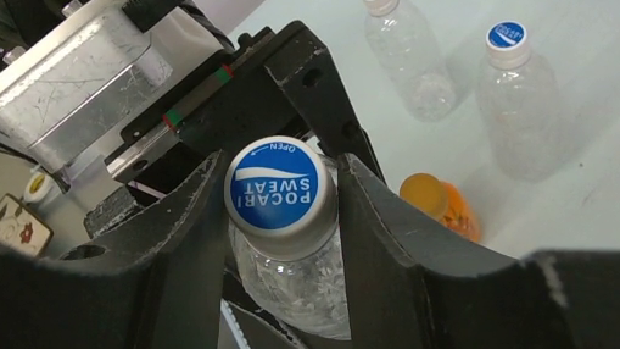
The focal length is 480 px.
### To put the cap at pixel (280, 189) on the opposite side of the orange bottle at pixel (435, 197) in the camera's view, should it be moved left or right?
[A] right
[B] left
[A] right

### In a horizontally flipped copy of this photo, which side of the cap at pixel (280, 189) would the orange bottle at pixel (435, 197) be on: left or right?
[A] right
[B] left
[B] left

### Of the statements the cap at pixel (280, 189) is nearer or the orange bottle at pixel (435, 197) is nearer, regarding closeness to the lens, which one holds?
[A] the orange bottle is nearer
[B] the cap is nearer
[B] the cap is nearer

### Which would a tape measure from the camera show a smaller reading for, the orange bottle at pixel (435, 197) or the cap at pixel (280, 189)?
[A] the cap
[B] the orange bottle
[A] the cap

